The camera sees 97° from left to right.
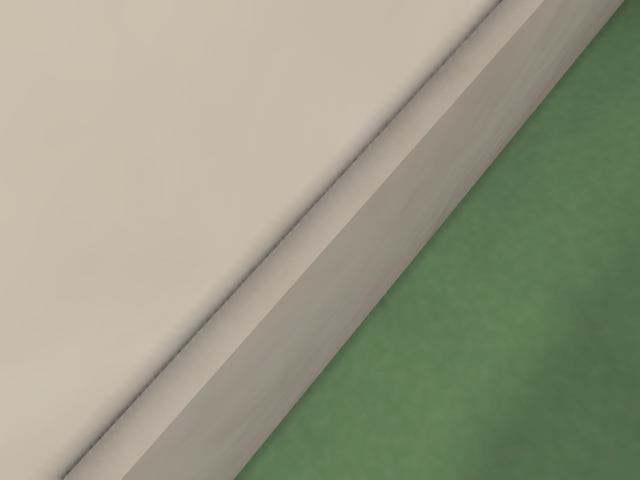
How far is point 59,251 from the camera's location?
0.493 feet

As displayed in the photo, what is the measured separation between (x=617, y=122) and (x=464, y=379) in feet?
4.408

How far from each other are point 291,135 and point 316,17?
80 mm

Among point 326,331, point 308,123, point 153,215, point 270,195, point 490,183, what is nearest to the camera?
point 153,215

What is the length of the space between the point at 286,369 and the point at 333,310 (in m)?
0.148

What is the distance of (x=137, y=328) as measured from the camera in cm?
23.3

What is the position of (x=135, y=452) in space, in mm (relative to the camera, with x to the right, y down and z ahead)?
(-177, 204, 271)

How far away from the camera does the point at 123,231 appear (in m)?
0.171

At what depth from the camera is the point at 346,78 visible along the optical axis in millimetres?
243

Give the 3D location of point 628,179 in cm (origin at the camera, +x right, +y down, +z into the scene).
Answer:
(129.1, -25.3, 117.9)

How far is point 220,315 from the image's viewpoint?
0.994 ft

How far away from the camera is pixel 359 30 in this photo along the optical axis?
22.0cm

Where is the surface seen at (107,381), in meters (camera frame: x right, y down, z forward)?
(-0.185, 0.123, 0.245)

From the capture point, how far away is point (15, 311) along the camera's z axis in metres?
0.152

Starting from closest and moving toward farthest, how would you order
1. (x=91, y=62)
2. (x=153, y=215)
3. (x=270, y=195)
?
(x=91, y=62) < (x=153, y=215) < (x=270, y=195)

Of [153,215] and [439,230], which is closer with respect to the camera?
[153,215]

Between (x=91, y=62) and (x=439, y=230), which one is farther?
(x=439, y=230)

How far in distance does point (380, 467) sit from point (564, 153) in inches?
59.58

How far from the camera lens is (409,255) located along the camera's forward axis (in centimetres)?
101.8

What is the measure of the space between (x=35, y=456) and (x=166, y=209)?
244mm

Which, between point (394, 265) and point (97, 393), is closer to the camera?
point (97, 393)

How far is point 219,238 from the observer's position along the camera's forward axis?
243 mm

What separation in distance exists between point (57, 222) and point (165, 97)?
8.3cm
